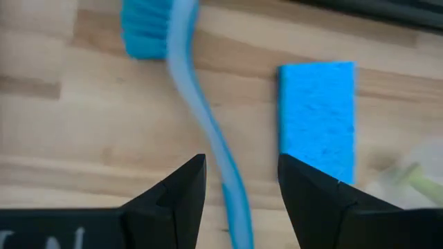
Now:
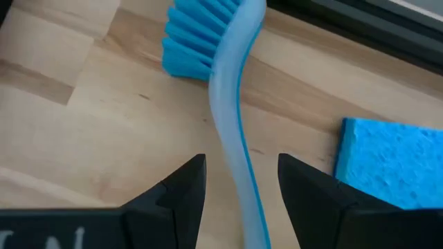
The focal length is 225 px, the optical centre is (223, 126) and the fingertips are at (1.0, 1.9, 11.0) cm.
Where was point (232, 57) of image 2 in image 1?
[179, 36]
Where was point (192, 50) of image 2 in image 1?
[148, 36]
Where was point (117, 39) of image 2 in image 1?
[84, 37]
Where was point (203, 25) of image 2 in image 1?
[152, 15]
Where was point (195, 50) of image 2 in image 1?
[150, 35]
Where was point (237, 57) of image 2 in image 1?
[183, 35]
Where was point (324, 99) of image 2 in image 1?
[261, 54]
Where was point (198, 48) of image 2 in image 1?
[152, 33]
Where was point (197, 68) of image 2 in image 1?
[155, 49]
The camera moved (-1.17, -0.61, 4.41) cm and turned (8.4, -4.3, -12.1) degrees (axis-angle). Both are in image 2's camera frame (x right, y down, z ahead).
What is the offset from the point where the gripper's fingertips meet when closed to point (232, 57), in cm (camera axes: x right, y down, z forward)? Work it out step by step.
In image 1: (179, 36)
Lens distortion: small
Corrected for the turn = (179, 36) rotated by (-8.4, 4.3, 12.1) degrees = (213, 68)
Parallax in x = 213 - 232 = -19 px
Pixels from centre = 213 - 223 = -10 px
Depth = (focal length * move right - pixels from centre * move ahead) / parallax = (225 * (-1.17) - (-10) * 4.41) / (-19) = (-263.25 - (-44.1)) / (-19) = -219.15 / (-19) = 11.5 cm
Right of the camera = (x - centre x) * depth / focal length = (232 - 223) * 11.5 / 225 = 0.5 cm
Down from the camera = (y - centre y) * depth / focal length = (57 - 126) * 11.5 / 225 = -3.5 cm
Offset = (right, down, depth) - fingertips = (0.5, -3.5, 11.5) - (1.0, 1.9, 11.0) = (-0.5, -5.4, 0.5) cm
Would closing now pinch that exact spot? no
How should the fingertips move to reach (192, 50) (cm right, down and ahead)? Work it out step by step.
In image 1: (148, 36)
Lens distortion: small, but there's too little parallax to triangulate reliably
Estimated depth ~ 11.8 cm
Right of the camera = (x - centre x) * depth / focal length = (192 - 223) * 11.8 / 225 = -1.6 cm
Down from the camera = (y - centre y) * depth / focal length = (50 - 126) * 11.8 / 225 = -4.0 cm
Offset = (right, down, depth) - fingertips = (-1.6, -4.0, 11.8) - (1.0, 1.9, 11.0) = (-2.6, -5.9, 0.8) cm
Would closing now pinch that exact spot? no
